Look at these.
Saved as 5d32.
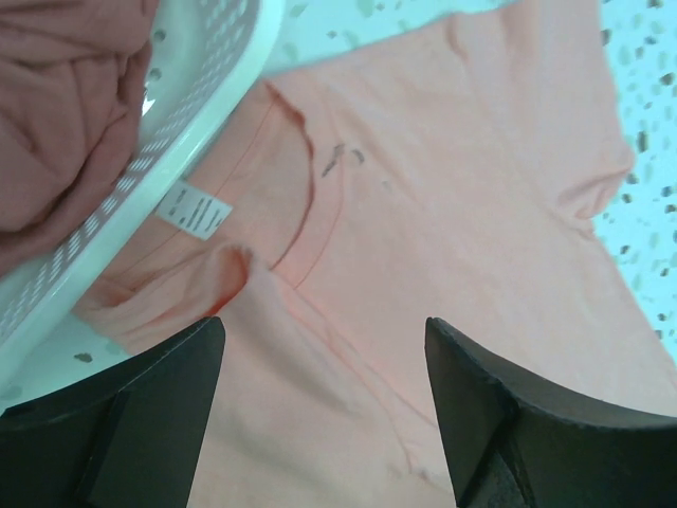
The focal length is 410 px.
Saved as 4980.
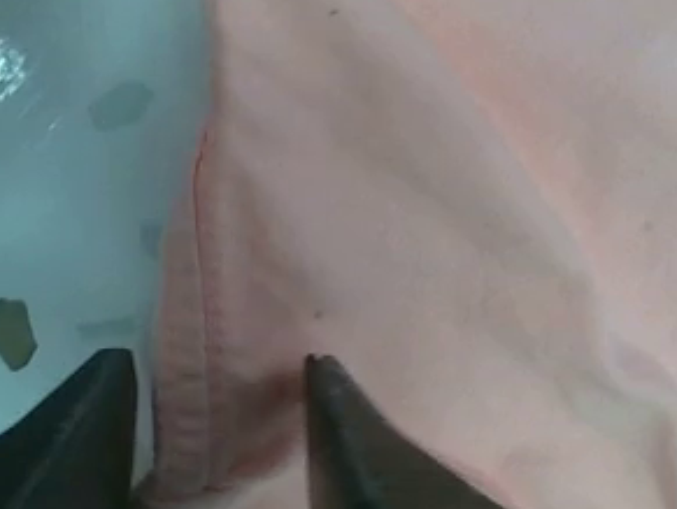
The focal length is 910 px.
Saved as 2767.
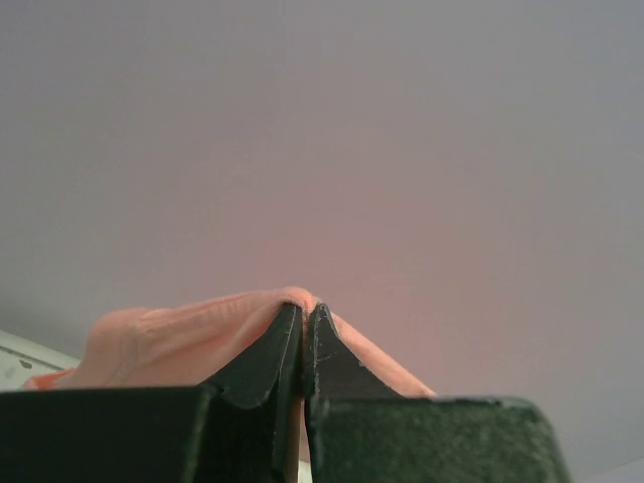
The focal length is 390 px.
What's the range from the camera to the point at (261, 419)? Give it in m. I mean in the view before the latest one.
around 0.167 meters
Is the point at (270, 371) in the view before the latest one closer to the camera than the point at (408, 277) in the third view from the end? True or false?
true
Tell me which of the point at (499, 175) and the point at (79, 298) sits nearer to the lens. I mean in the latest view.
the point at (499, 175)
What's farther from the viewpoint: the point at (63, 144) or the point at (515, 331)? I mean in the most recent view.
the point at (515, 331)
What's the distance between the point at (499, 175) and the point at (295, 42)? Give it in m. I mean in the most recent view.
around 0.236 meters
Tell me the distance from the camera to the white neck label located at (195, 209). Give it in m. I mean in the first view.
around 0.235 meters
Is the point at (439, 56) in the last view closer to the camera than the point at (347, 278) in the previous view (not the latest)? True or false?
false
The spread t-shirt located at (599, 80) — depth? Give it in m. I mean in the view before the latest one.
around 0.155 meters
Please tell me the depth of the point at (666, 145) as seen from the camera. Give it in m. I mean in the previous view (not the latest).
around 0.161 meters
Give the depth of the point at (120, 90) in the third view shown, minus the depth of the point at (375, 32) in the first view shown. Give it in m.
0.074 meters
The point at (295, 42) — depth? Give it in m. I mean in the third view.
around 0.326 meters
